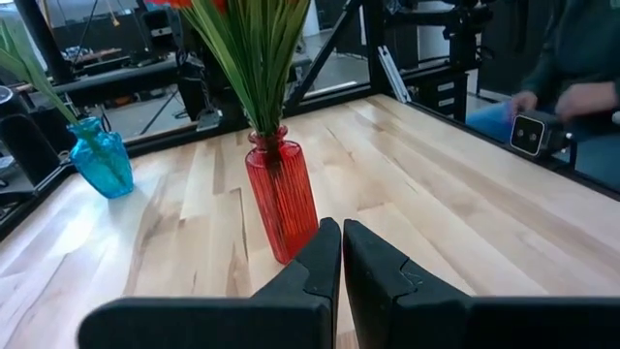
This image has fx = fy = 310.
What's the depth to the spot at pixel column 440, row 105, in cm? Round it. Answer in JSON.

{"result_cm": 82}

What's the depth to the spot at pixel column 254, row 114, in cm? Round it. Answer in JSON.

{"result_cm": 24}

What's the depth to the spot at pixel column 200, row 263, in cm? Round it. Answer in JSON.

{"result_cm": 34}

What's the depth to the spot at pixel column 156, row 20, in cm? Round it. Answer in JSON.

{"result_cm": 51}

